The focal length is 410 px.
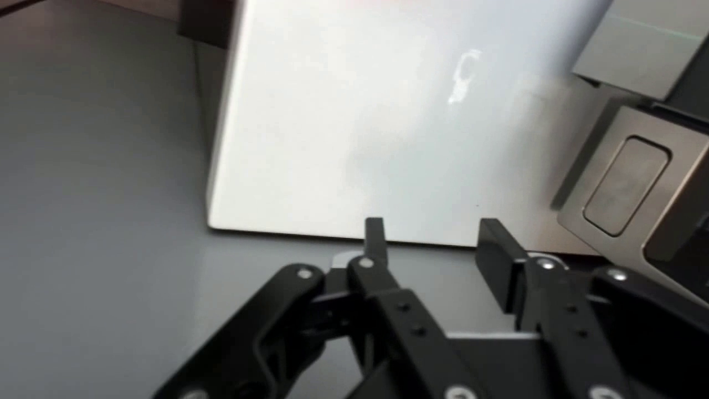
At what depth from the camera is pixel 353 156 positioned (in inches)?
10.19

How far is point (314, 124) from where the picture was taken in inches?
9.42

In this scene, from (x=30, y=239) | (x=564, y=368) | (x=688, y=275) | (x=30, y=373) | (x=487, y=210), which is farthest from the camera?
(x=487, y=210)

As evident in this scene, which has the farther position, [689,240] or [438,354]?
[689,240]

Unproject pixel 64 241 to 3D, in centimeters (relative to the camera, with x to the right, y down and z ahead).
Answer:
(-15.7, 2.2, 21.9)

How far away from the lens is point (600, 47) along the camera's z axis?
0.815ft

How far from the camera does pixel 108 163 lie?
11.46 inches

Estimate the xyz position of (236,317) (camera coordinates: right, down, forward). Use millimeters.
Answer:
(-29, 29, 100)

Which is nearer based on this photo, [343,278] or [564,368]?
[564,368]

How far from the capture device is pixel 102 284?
202 millimetres

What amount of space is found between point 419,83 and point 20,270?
0.762 feet

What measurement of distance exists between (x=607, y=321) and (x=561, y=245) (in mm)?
283

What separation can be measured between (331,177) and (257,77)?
0.08m

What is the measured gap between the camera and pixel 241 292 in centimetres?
22.3

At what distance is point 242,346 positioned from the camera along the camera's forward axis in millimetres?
89

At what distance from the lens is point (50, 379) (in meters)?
0.16

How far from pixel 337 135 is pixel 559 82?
16.6 cm

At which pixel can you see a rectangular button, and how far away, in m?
(627, 185), 0.275 m
